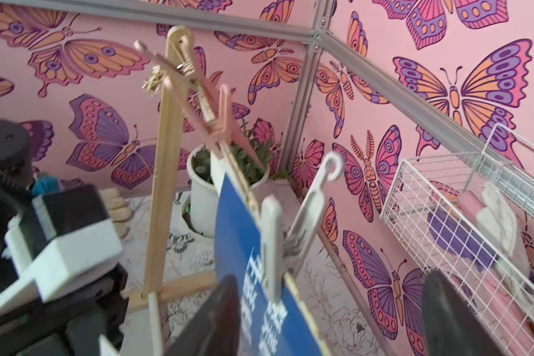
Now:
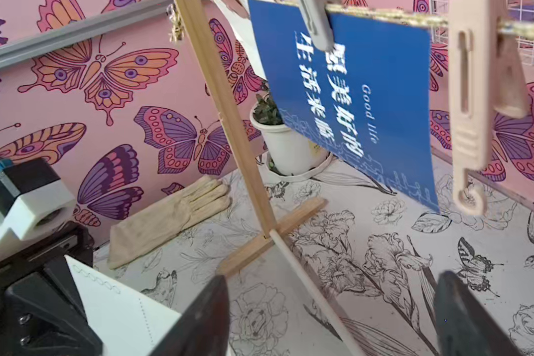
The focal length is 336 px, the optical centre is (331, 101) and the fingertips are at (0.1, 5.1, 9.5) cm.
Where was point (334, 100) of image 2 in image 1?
[262, 332]
